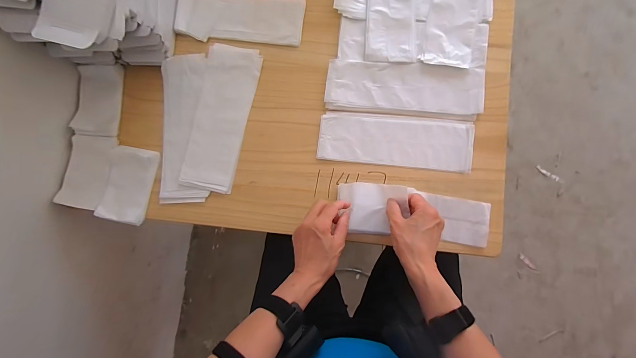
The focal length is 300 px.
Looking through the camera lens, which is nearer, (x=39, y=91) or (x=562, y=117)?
(x=39, y=91)

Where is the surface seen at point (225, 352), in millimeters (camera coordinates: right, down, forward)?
(-104, 196, 339)

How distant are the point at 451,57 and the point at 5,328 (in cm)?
88.7

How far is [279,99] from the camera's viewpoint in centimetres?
53.6

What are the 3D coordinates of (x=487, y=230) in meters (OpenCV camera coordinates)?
(0.269, 0.081, 0.475)

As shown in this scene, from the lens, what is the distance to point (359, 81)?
518mm

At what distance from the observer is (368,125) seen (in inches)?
20.23

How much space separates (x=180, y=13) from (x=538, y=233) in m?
1.091

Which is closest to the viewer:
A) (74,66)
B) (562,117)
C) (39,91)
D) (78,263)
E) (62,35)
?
(62,35)

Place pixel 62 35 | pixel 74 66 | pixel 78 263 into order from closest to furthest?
pixel 62 35
pixel 74 66
pixel 78 263

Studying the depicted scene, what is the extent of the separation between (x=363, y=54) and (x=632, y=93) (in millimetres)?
946

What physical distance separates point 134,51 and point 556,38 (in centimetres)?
116.6

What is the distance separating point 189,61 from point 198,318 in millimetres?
802

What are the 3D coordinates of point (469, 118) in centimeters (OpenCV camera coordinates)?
(25.2, -10.1, 50.1)

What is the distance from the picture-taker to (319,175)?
517 mm

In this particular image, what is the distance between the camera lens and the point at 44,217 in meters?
0.529

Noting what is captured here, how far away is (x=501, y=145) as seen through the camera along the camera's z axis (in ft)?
1.626

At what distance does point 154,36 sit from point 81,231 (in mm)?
417

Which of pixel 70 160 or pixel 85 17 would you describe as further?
pixel 70 160

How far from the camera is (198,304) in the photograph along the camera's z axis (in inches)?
38.59

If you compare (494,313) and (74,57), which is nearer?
(74,57)

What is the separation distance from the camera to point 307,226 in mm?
424

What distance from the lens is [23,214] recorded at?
49.9 cm
